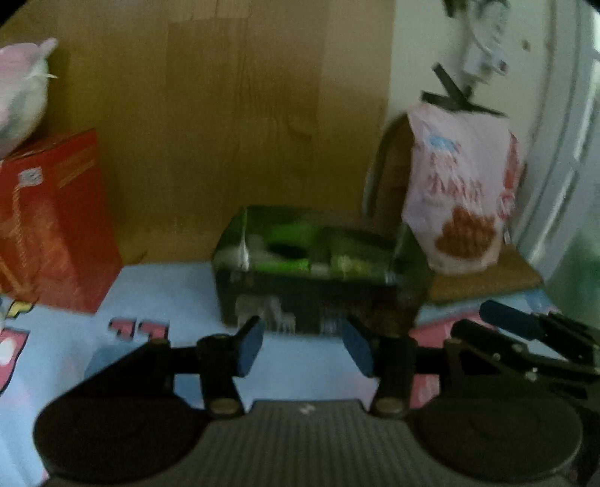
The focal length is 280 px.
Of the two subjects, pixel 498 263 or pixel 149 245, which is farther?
pixel 498 263

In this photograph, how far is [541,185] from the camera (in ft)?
1.424

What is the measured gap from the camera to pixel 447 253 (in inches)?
14.47

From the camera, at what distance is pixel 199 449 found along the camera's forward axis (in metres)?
0.044

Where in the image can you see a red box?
(52, 221)

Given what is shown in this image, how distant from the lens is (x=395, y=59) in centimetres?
28.5

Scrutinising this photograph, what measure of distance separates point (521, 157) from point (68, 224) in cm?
60.6

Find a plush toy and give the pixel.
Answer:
(18, 89)

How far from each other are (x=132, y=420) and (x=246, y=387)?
0.190m

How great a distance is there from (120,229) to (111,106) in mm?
165

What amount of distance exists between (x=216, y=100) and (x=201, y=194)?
121mm

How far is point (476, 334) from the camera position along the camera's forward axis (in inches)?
6.50

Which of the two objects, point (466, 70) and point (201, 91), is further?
point (466, 70)

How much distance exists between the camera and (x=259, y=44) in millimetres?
237

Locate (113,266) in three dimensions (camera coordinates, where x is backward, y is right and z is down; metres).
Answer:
(-0.303, -0.253, 0.008)

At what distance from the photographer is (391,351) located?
8.7cm

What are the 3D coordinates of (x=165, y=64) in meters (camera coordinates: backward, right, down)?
(-0.224, -0.157, -0.216)

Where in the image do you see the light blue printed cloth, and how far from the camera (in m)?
(180, 292), 0.304 m

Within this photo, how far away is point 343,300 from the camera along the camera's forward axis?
0.245 m

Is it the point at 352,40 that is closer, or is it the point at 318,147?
the point at 352,40
